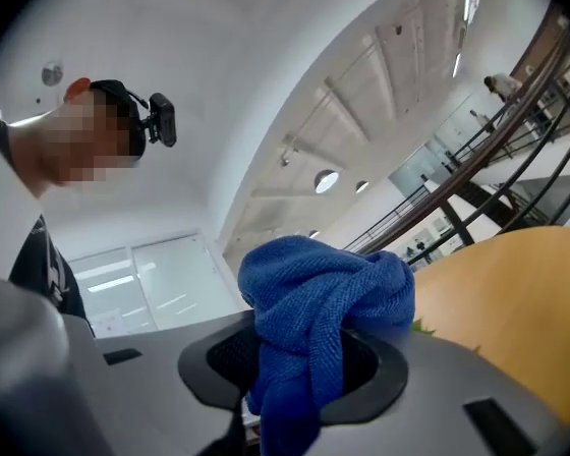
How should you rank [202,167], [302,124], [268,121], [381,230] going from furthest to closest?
1. [381,230]
2. [302,124]
3. [202,167]
4. [268,121]

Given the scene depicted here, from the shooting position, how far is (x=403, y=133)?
4.447m

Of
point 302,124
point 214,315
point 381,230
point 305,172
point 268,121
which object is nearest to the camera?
point 268,121

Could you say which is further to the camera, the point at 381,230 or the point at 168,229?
the point at 381,230

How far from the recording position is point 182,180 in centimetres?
237.9

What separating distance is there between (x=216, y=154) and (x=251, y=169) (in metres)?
0.749

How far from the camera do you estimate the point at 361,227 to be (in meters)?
6.248

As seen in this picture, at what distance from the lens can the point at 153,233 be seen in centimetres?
168.6

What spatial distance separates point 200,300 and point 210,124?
2.271 m

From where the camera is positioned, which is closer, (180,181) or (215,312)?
(215,312)

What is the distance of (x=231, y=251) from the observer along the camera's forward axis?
16.711 ft

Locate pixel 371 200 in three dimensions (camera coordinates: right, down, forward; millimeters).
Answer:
(3603, -1208, 5872)

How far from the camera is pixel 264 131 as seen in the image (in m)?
1.229

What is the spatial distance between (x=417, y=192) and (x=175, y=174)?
7418 mm

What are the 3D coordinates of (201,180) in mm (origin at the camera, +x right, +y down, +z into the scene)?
(-1316, -744, 2215)

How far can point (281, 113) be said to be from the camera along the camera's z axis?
1114 mm

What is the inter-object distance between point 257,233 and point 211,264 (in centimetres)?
375.7

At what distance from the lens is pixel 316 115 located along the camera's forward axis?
126.61 inches

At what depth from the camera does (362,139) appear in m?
4.975

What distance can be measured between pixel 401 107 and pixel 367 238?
548.9 cm

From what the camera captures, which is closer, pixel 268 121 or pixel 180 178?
pixel 268 121

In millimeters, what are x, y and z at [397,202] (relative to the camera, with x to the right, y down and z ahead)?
(4454, -1076, 5209)

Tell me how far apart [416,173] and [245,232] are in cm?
699.6
